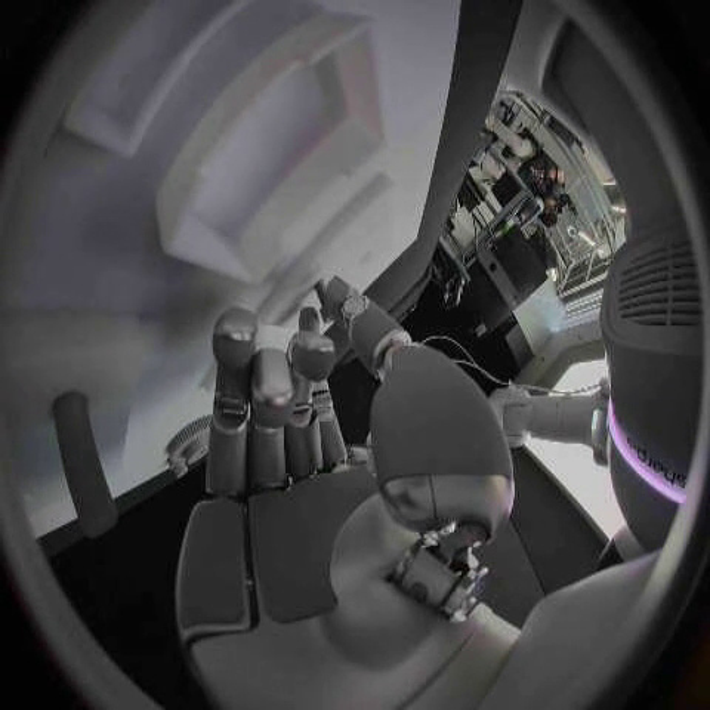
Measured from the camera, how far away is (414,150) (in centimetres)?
9.4

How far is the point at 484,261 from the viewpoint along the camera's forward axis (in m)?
0.908

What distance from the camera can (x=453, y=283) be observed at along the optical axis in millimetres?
1121

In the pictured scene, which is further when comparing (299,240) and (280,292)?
(280,292)

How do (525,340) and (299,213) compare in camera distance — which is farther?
(525,340)

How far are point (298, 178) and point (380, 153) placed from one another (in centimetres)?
4.8

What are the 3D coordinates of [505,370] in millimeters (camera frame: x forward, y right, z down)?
(2912, 2772, 243)

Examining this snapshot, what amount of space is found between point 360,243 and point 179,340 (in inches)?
5.23

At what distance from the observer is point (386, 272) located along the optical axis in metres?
0.282

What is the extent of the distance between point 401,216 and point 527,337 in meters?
4.036

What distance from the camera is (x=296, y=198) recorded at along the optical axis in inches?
2.98

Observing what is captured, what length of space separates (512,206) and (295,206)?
4.073 ft

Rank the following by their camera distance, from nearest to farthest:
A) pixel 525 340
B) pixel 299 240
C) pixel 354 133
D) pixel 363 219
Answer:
pixel 354 133, pixel 299 240, pixel 363 219, pixel 525 340

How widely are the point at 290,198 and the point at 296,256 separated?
0.035 meters

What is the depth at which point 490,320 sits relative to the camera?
98.8 centimetres

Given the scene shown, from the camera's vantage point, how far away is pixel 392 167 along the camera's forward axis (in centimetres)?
9.7

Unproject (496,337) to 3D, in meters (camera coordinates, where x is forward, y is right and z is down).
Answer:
(2.952, 2.586, -0.219)

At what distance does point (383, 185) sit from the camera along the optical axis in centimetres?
10.7

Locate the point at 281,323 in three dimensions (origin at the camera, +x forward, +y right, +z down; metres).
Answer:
(0.156, -0.055, -0.020)

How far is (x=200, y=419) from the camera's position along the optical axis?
0.161 m

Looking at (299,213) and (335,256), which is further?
(335,256)

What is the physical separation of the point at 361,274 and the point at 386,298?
0.834 ft

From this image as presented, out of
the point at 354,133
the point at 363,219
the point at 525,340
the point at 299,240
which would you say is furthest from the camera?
the point at 525,340
